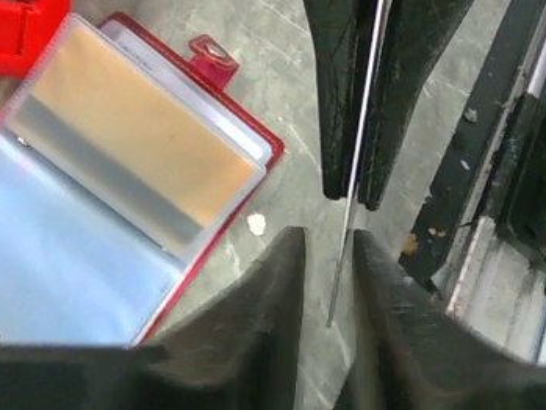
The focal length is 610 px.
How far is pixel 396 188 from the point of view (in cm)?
32.9

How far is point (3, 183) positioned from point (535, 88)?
33.6cm

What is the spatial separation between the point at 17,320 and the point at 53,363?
0.687 feet

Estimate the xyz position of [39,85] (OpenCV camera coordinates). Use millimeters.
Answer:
(-88, -46, 240)

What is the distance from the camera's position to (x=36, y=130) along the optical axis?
0.248 m

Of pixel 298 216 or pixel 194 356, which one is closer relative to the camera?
pixel 194 356

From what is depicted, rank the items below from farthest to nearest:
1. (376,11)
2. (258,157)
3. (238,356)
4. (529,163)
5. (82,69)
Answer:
(529,163) > (258,157) > (82,69) > (376,11) > (238,356)

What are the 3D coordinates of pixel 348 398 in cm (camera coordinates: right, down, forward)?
(3.5, 8.8, 28.4)

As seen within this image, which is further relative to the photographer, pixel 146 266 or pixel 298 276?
pixel 146 266

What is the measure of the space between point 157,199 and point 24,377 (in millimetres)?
220

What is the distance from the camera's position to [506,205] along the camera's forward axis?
35.0 centimetres

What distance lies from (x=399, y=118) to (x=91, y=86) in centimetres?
15.6

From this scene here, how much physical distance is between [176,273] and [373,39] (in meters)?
0.174

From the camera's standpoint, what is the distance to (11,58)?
23.4 centimetres

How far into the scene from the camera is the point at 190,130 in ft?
0.780

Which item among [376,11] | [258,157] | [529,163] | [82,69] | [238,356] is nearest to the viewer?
[238,356]

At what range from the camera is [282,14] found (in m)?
0.338

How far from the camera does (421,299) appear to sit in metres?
0.097

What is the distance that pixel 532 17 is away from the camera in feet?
1.471

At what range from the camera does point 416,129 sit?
35.0 centimetres

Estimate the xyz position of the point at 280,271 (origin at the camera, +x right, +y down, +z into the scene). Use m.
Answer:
(0.002, 0.012, 0.112)

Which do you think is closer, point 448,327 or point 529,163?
point 448,327
